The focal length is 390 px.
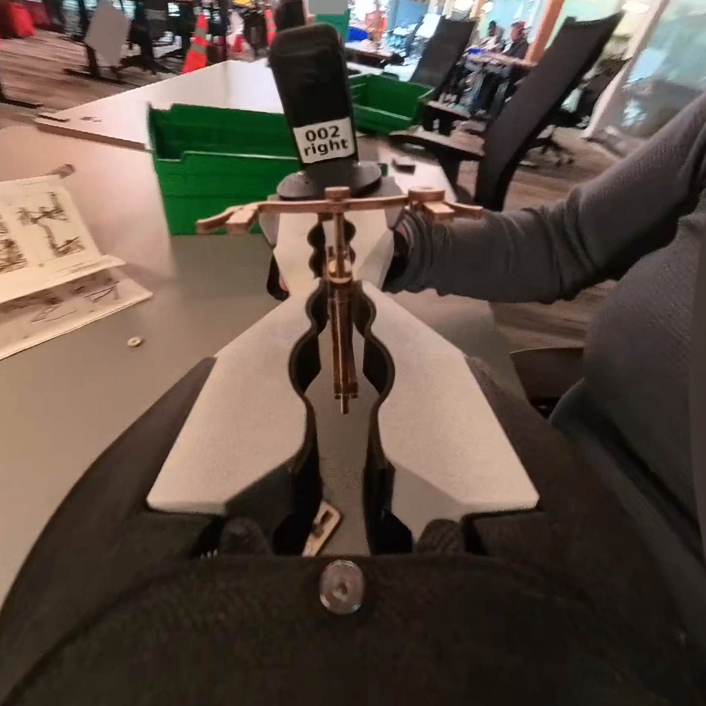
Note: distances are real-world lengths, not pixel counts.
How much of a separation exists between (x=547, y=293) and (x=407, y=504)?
0.39 m

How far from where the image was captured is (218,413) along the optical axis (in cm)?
8.1

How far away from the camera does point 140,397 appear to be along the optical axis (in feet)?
0.94

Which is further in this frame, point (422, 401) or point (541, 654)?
point (422, 401)

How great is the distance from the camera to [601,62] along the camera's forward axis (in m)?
4.19

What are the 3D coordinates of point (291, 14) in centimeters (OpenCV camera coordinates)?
(-56.8, -311.3, 328.2)

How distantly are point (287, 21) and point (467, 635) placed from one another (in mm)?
4640

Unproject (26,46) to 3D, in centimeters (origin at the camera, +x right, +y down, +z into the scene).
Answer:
(-359.9, -338.5, 391.9)

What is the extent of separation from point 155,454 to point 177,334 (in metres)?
0.29

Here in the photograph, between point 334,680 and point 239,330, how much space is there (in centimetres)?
33.3

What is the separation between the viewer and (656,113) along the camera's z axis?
428.9cm

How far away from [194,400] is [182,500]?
0.02 m

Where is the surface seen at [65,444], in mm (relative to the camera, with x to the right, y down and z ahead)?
(-185, 57, 251)

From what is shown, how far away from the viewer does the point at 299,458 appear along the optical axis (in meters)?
0.07

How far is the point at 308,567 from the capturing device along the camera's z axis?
2.14 inches

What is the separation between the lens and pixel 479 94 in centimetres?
444.7

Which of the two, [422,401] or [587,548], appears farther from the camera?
[422,401]

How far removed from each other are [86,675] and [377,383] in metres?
0.08

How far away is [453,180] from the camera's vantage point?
100.7 cm

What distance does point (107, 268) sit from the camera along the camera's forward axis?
367 mm
